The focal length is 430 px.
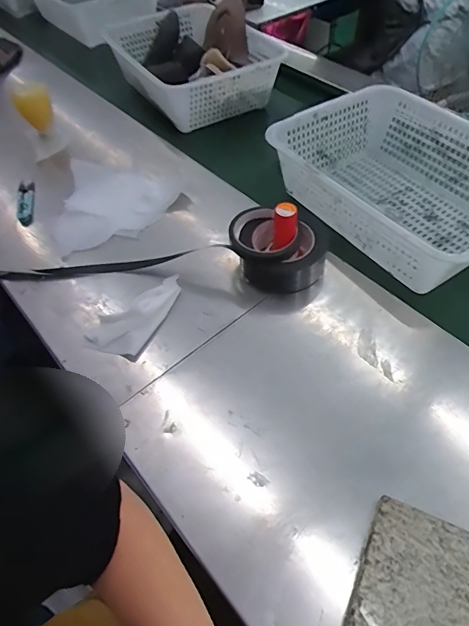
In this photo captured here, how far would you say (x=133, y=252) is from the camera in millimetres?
694

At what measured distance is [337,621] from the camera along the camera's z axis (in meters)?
0.390

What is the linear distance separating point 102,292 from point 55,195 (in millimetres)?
245

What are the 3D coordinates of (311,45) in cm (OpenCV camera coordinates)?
(36.1, -126.0, 204.4)

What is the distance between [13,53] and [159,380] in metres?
1.165

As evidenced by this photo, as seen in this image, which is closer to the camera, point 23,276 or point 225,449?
point 225,449

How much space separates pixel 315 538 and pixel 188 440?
0.167 metres

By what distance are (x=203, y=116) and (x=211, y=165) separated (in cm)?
12.3

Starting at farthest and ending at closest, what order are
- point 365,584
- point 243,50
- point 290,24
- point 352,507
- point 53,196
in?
point 290,24, point 243,50, point 53,196, point 352,507, point 365,584

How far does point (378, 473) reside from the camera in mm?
462

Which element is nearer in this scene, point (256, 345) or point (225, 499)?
point (225, 499)

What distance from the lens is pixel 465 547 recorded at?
0.397 m

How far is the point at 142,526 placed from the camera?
1.193 feet

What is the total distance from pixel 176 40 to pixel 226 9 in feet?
0.465

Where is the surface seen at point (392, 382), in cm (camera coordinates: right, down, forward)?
(18.8, 8.3, 51.7)

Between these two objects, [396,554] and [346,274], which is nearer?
[396,554]

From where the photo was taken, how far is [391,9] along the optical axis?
4.459 feet

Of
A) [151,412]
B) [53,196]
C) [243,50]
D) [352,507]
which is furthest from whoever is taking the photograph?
[243,50]

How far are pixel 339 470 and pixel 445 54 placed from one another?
1167 millimetres

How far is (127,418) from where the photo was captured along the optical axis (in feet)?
1.688

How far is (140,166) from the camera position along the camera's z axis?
0.796 meters

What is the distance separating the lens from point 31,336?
1.080 meters

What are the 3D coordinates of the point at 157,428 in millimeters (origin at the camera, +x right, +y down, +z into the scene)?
(-90, 134, 506)
